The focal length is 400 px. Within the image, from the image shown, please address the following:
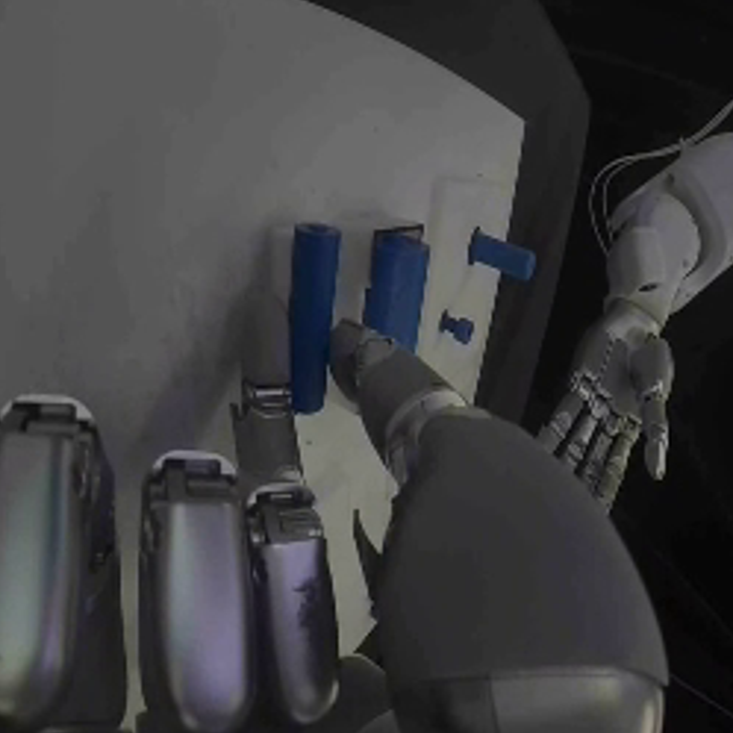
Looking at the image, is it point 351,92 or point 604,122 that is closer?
point 351,92

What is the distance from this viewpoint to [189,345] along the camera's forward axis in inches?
5.15

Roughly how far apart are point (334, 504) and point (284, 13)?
0.20m

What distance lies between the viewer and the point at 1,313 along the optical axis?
0.08 m

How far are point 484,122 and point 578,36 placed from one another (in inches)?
50.63

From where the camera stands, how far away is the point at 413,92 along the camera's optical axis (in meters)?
0.20

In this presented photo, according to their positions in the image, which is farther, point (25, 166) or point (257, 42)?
point (257, 42)

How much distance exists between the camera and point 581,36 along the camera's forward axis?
1.09 metres

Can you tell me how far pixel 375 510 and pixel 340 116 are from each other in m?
0.22

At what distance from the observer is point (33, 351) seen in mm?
86

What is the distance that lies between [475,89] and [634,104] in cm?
118.5

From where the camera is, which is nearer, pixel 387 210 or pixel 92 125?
pixel 92 125

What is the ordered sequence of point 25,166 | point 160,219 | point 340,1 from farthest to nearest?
point 340,1 > point 160,219 > point 25,166

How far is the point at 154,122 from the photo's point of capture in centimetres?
10.0

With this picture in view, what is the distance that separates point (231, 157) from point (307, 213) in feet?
0.14

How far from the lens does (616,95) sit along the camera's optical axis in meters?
1.04

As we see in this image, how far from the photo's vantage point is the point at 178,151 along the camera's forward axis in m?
0.11

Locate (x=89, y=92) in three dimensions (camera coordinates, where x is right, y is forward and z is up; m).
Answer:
(-0.072, 0.082, 0.061)

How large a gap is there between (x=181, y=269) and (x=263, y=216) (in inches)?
1.44

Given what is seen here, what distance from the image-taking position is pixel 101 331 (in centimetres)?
10.2

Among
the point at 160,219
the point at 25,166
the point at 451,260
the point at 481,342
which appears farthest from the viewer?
the point at 481,342

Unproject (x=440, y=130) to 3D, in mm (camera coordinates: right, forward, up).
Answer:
(45, 226, 115)

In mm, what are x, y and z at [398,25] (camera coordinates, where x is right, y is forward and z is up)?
(18, 175, 138)
